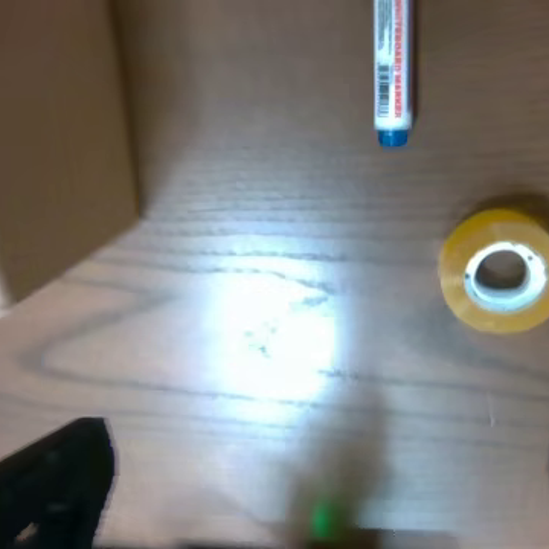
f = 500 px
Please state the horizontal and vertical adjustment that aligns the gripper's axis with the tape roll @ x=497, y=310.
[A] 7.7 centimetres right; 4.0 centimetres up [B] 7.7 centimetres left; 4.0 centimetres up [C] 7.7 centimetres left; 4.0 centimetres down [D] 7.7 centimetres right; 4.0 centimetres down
[D] 7.7 centimetres right; 4.0 centimetres down
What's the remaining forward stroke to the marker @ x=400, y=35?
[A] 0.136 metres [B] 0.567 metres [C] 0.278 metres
[A] 0.136 metres
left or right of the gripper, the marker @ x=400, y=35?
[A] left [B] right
[B] right
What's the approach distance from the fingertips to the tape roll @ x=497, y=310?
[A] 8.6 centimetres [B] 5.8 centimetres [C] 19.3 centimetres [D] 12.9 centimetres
[D] 12.9 centimetres
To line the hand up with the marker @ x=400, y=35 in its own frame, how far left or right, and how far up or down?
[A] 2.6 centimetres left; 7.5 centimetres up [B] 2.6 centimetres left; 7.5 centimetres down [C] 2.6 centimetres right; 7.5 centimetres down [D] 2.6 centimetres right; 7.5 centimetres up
[D] 2.6 centimetres right; 7.5 centimetres up
